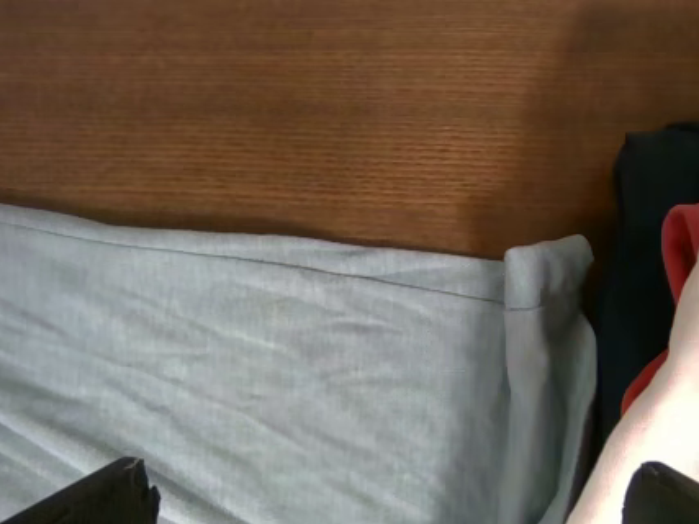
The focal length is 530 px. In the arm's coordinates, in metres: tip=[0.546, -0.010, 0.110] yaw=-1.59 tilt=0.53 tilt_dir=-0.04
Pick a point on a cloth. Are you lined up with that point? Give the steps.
Cloth: at (344, 387)
Where the gripper would land: (384, 411)
Offset right in the picture ~ -0.016 m
Offset up in the picture ~ 0.009 m
Picture right, in the arm's axes = (cos(yaw), sin(yaw)) = (cos(-1.59), sin(-1.59)) = (-0.019, -1.000)
Picture up, in the arm's axes = (-sin(yaw), cos(yaw)) = (1.000, -0.019)
Move = offset right * picture right + offset up * picture up = -0.016 * (-0.019, -1.000) + 0.009 * (1.000, -0.019) = (0.009, 0.016) m
Target = tip + move = (0.546, -0.010) + (0.009, 0.016) = (0.555, 0.006) m
Length of the move = sqrt(0.009**2 + 0.016**2) = 0.018 m
Lined up (within 0.02 m)? 0.018 < 0.02, so yes
